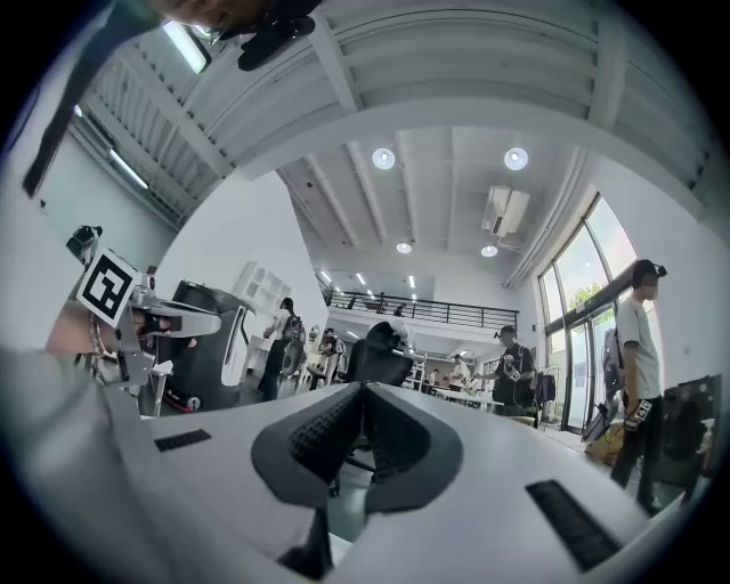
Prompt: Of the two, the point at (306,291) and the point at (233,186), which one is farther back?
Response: The point at (306,291).

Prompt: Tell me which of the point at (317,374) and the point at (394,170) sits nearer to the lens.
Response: The point at (317,374).

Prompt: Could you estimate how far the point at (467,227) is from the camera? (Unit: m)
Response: 5.30 m.

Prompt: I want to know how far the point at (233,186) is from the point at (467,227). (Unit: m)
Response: 6.49 m.

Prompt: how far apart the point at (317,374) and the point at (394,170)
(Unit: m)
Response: 5.72 m.

